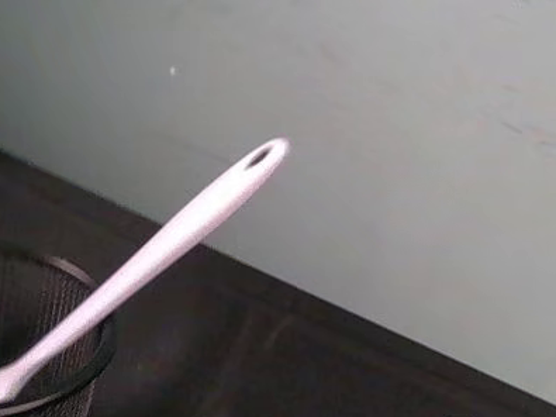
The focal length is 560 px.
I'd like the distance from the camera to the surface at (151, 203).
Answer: The depth is 83.3 cm.
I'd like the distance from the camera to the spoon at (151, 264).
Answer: The depth is 19.5 cm.
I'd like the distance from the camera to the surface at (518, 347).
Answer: The depth is 74.4 cm.
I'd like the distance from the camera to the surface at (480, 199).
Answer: The depth is 69.1 cm.
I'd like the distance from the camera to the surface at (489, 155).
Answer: The depth is 67.0 cm.
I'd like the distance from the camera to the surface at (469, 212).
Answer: The depth is 70.0 cm.
